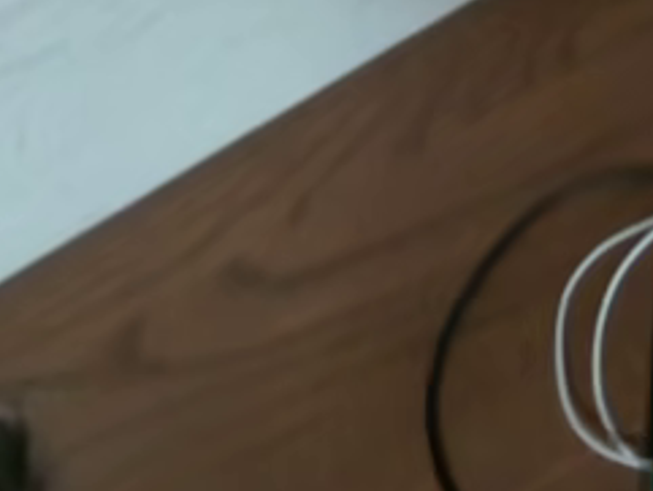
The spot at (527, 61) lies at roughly 437 millimeters from the camera.
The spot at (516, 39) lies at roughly 443 millimeters from the camera.
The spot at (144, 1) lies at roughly 388 millimeters from the camera.
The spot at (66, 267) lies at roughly 520 millimeters from the camera.
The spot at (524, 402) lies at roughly 388 millimeters from the camera.
